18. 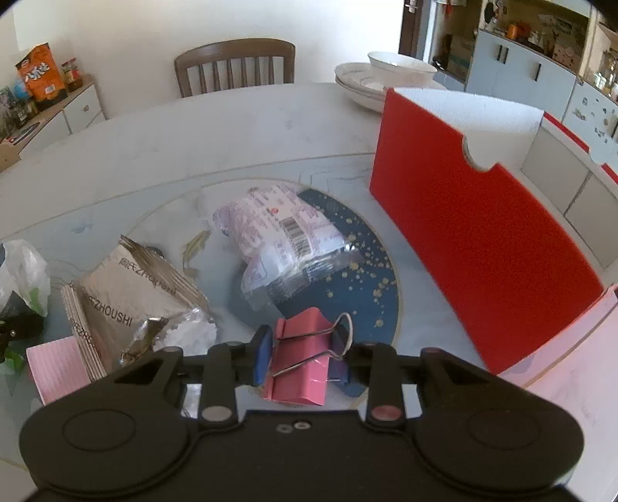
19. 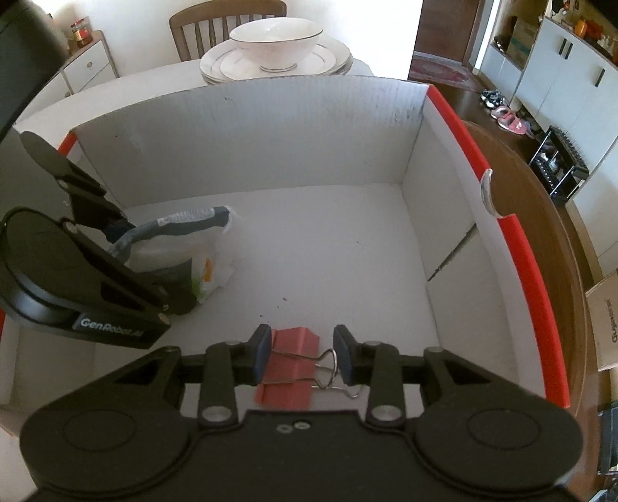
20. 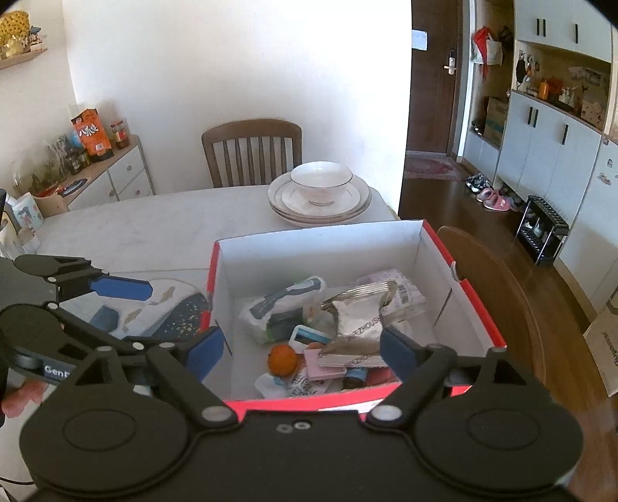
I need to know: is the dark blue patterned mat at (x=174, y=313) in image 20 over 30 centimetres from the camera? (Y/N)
Y.
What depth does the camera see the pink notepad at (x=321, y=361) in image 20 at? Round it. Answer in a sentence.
That's 31 centimetres.
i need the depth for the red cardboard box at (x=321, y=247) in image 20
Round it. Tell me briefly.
38 centimetres.
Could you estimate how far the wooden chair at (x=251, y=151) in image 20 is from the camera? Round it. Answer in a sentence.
The depth is 123 centimetres.
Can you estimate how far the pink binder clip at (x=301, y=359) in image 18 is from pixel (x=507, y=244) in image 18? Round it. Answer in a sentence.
I get 13 centimetres.
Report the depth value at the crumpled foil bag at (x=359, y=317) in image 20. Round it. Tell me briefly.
Roughly 30 centimetres.
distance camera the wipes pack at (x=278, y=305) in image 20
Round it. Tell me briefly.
About 33 centimetres from the camera.
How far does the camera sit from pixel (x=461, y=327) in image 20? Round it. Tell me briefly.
Somewhere near 28 centimetres.
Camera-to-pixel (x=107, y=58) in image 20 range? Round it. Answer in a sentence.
Its depth is about 86 centimetres.
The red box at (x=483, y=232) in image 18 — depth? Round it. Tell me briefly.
Close to 15 centimetres.
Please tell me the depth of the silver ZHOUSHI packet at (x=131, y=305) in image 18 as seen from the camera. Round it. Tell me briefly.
16 centimetres from the camera.
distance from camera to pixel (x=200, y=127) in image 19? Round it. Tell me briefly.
Maybe 19 centimetres.
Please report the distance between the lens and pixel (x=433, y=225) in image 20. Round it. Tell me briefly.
186 centimetres.
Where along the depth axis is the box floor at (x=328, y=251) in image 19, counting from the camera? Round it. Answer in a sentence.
It's about 22 centimetres away.
